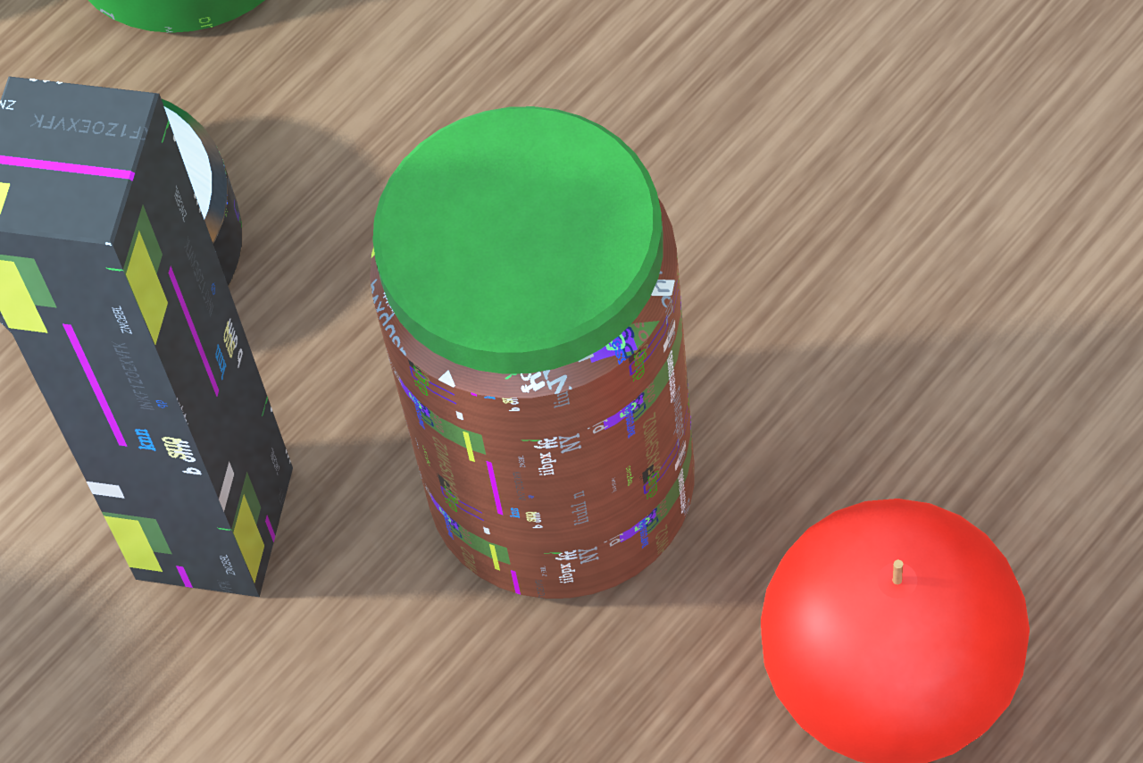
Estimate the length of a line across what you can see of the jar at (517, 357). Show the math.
Physical size ≈ 7.9 cm
Endpoints: (397, 390), (682, 313)
Size in pixels = √((682 - 397)² + (390 - 313)²) = 295 px
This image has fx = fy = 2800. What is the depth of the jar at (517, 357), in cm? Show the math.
Distance from the camera = focal length × physical size / size in pixels = 2800 × 7.9 / 295 = 75.0 cm
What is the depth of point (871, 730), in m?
0.751
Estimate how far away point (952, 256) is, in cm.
87.4
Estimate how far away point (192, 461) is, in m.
0.758
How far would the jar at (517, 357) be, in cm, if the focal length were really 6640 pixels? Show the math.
Distance from the camera = focal length × physical size / size in pixels = 6640 × 7.9 / 295 = 177.8 cm
